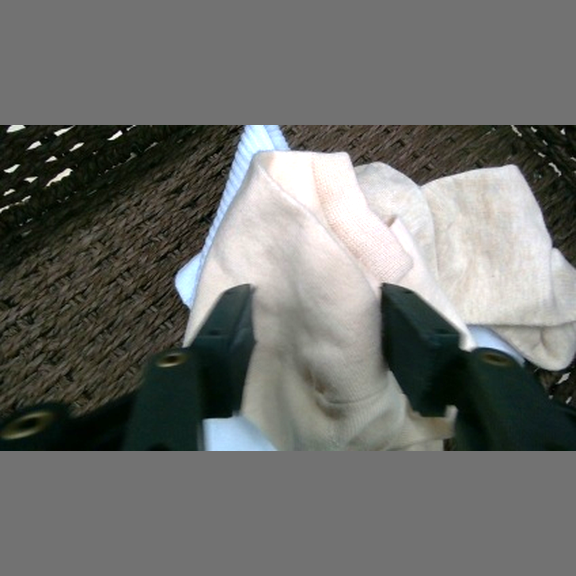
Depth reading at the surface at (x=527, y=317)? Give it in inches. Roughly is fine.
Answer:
6 inches
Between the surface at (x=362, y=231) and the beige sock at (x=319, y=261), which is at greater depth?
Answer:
the surface at (x=362, y=231)
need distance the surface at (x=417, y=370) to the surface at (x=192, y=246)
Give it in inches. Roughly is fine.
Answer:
5 inches
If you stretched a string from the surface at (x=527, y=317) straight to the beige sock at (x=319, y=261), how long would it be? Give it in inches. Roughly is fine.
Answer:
5 inches
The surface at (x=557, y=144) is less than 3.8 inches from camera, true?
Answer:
no
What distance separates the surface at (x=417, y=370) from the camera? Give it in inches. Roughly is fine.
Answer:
3 inches
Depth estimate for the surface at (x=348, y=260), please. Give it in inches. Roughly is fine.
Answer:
3 inches
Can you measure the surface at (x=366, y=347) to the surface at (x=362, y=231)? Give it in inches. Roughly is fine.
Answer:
2 inches
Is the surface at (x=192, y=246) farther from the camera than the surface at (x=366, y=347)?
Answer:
yes
